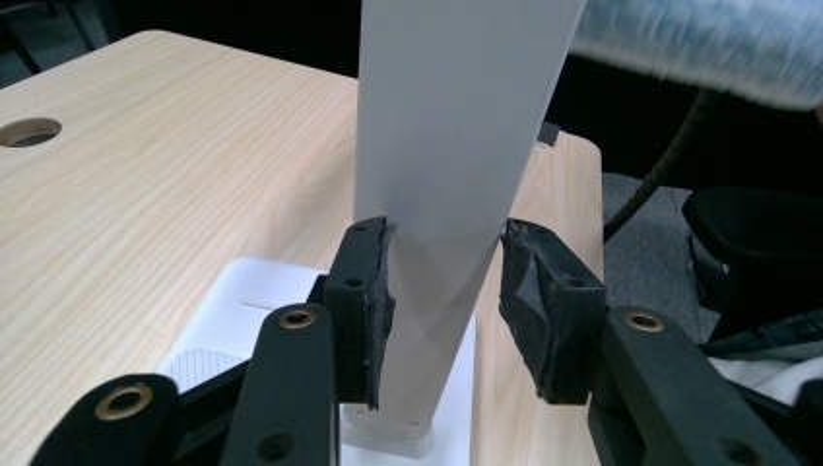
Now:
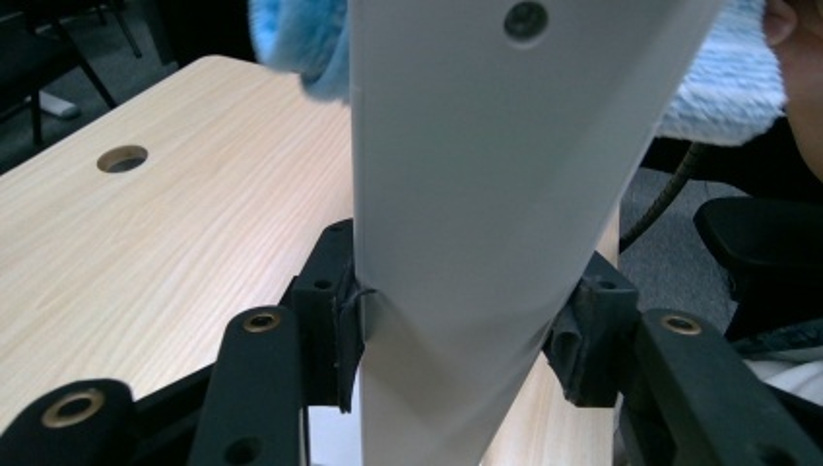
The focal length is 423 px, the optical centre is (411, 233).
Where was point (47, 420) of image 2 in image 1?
on the gripper
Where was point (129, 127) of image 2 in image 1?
[41, 98]
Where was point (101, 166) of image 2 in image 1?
[3, 140]
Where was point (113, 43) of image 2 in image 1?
[62, 35]
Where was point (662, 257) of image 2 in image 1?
[633, 263]
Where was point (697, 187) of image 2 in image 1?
[665, 195]
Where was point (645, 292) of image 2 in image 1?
[616, 297]
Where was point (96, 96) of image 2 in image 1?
hidden
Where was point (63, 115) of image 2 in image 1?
out of view
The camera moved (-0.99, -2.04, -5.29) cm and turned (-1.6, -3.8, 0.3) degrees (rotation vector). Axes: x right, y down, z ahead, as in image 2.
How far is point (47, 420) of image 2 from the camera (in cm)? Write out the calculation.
In image 1: it moves with the camera, so can't triangulate
Depth: about 5.3 cm
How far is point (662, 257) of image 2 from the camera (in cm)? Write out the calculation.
In image 1: (633, 263)
Lens distortion: small
With the camera's turn undone = (633, 263) rotated by (1.6, 3.8, -0.3) degrees = (670, 251)
Parallax in x = 670 - 662 = 8 px, too small to triangulate
Depth: about 134.0 cm
